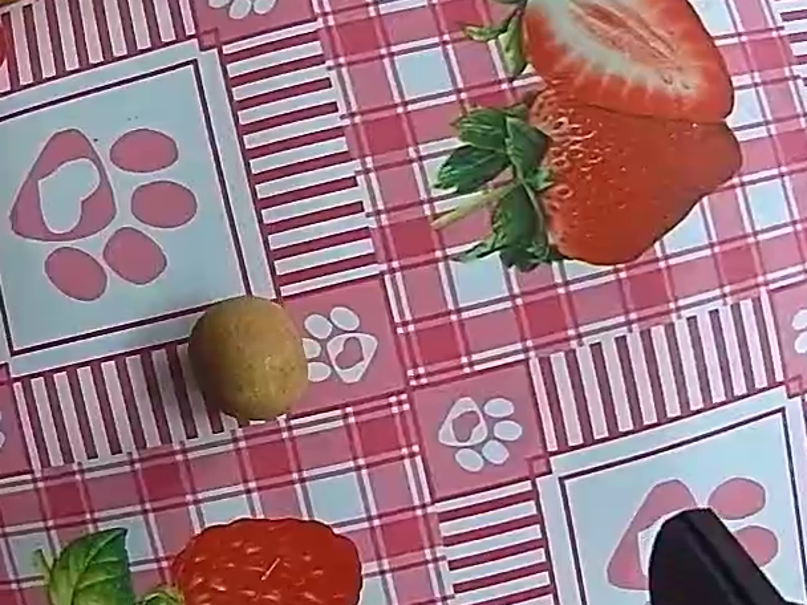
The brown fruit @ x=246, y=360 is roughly 2.5 cm across.
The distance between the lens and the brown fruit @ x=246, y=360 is 17.6 cm.
